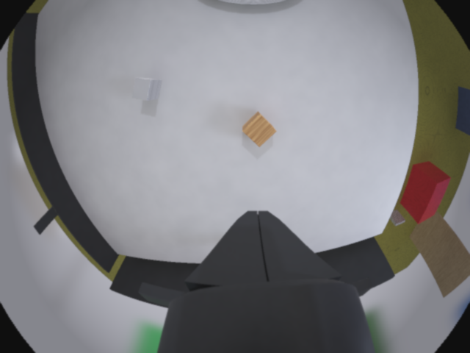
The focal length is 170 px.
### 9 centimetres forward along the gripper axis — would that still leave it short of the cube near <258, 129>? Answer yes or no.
Yes

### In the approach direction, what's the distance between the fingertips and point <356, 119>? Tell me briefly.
I'd say 22.6 centimetres.

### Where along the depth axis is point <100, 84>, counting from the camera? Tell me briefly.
About 25.2 centimetres.

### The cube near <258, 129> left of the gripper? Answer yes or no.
No

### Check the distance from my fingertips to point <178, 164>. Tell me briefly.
My estimate: 28.4 centimetres.

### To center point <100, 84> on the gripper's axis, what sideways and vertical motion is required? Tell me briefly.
Move 33.6 centimetres to the left and 13.9 centimetres up to align with point <100, 84>.

